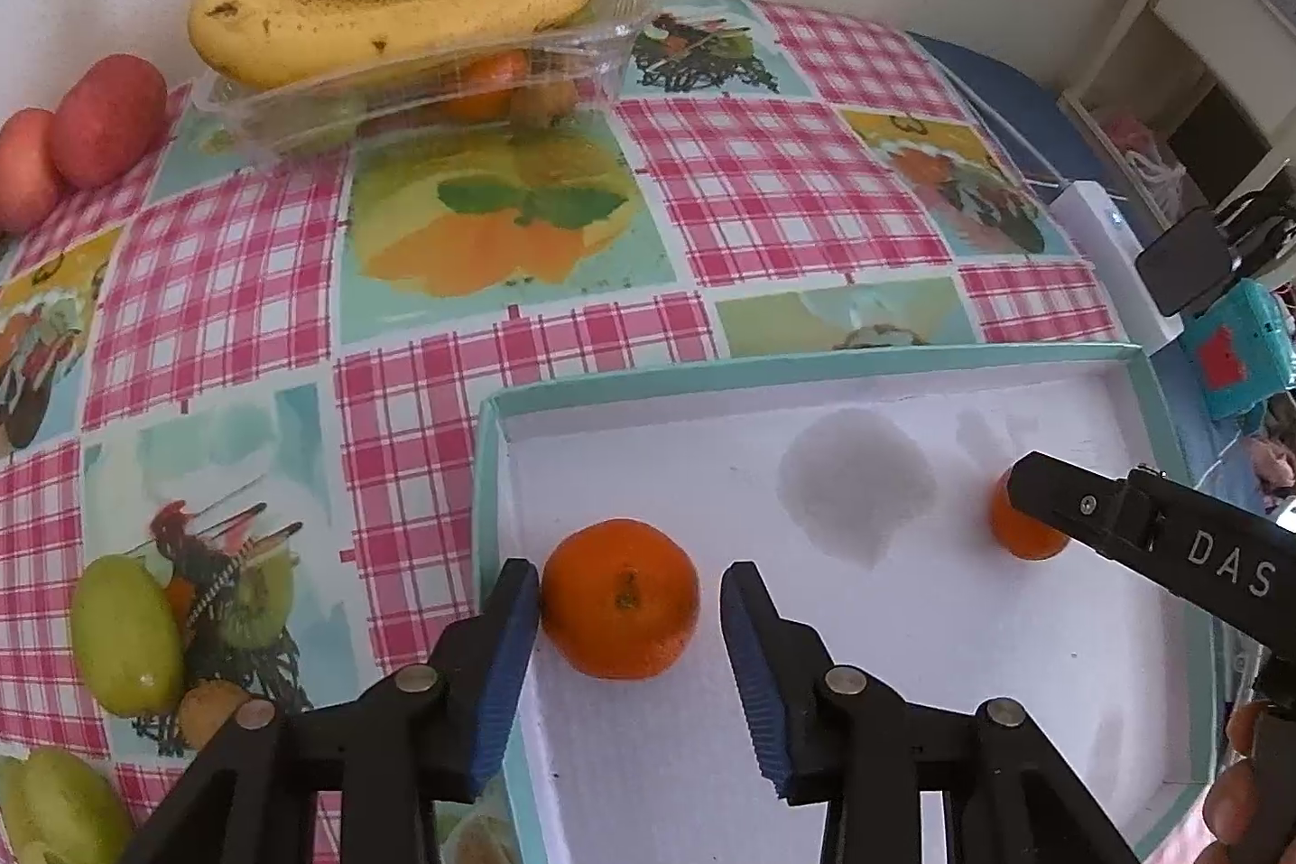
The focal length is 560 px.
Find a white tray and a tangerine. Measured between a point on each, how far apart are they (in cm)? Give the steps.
White tray: at (661, 853), depth ≈ 12.2 cm
Tangerine: at (616, 589), depth ≈ 11.8 cm
Offset in the image plane ≈ 8.5 cm
Depth offset = 12.2 − 11.8 = 0.4 cm
Distance = √(offset in the image plane² + depth offset²) = √(8.5² + 0.4²) = 8.5 cm
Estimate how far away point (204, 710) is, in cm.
10.3
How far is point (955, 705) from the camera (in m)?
0.14
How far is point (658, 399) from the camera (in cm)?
15.5
